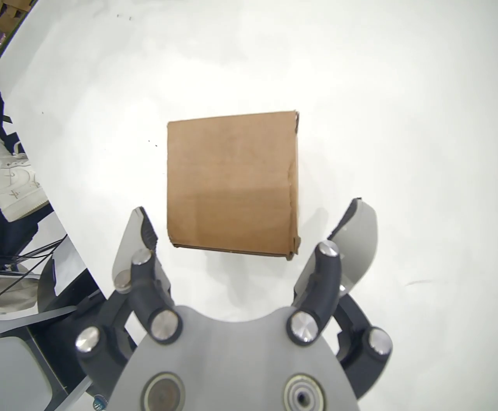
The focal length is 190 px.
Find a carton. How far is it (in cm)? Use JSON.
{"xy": [231, 183], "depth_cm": 10.8}
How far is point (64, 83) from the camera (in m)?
0.236
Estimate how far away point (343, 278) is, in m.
0.077
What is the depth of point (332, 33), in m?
0.176
